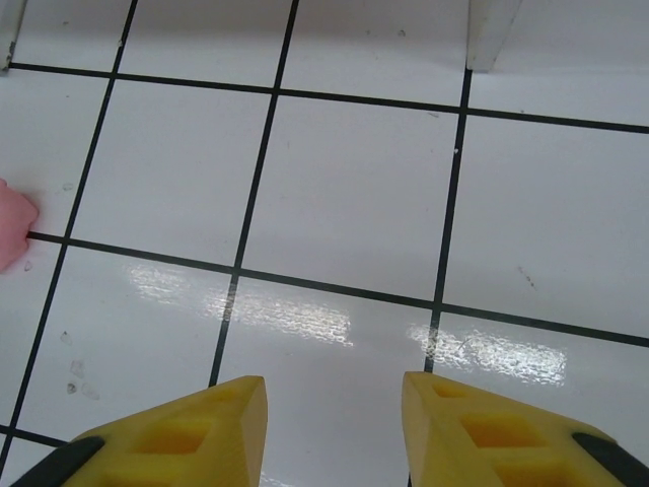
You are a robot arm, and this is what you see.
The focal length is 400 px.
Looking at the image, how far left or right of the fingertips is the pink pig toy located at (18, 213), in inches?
left 6.4in

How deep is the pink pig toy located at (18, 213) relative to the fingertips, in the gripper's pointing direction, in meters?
0.126m

